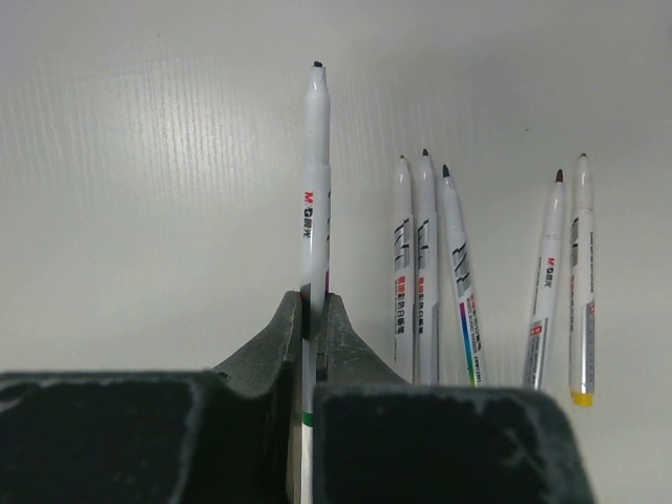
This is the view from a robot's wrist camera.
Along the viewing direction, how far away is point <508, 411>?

Its depth is about 3.3 cm.

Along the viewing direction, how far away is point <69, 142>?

Its depth is about 22.6 cm.

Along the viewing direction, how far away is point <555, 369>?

Its depth is about 21.5 cm.

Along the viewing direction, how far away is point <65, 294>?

Its depth is about 23.0 cm.

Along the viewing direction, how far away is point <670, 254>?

Its depth is about 21.0 cm.

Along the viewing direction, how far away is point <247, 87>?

Its depth is about 21.9 cm.

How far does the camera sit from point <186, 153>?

The depth is 22.3 cm.

